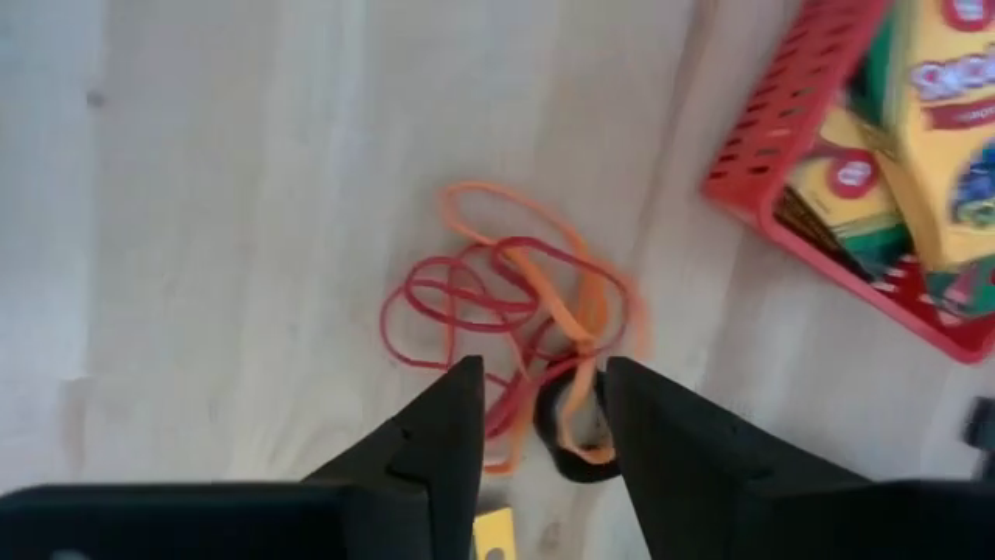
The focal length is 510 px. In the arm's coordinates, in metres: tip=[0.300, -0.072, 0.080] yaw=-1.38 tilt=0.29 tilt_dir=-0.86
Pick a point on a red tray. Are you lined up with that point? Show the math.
Red tray: pixel (830, 33)
Where the gripper would land: (474, 292)
Offset right in the image ~ 0.109 m
Offset up in the image ~ 0.087 m
Image right, in the arm's axes = (cos(yaw), sin(yaw)) = (cos(-1.38), sin(-1.38)) = (0.190, -0.982)
Image up, in the arm's axes = (-sin(yaw), cos(yaw)) = (0.982, 0.190)
Move = offset right * image right + offset up * image up = 0.109 * (0.190, -0.982) + 0.087 * (0.982, 0.190) = (0.106, -0.091) m
New position = tip + move = (0.300, -0.072) + (0.106, -0.091) = (0.406, -0.163) m
Distance to move = sqrt(0.106**2 + (-0.091)**2) = 0.140 m
Lined up (within 0.02 m)? 0.140 >= 0.02, so no
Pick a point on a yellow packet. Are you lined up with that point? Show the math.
Yellow packet: pixel (944, 117)
Where the gripper would land: (474, 292)
Offset right in the image ~ 0.142 m
Offset up in the image ~ 0.060 m
Image right, in the arm's axes = (cos(yaw), sin(yaw)) = (cos(-1.38), sin(-1.38)) = (0.190, -0.982)
Image up, in the arm's axes = (-sin(yaw), cos(yaw)) = (0.982, 0.190)
Move = offset right * image right + offset up * image up = 0.142 * (0.190, -0.982) + 0.060 * (0.982, 0.190) = (0.086, -0.128) m
New position = tip + move = (0.300, -0.072) + (0.086, -0.128) = (0.386, -0.200) m
Distance to move = sqrt(0.086**2 + (-0.128)**2) = 0.154 m
Lined up (within 0.02 m)? 0.154 >= 0.02, so no
